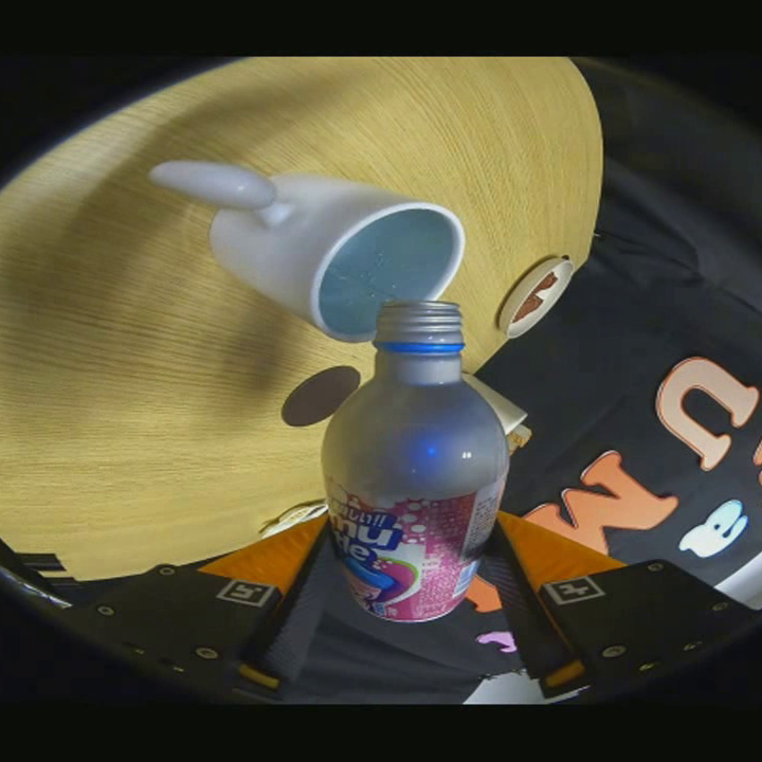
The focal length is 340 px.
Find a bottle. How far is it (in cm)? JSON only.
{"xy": [414, 442], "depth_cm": 9.7}
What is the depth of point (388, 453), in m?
0.10
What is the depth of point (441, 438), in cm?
9.8
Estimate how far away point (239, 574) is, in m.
0.08
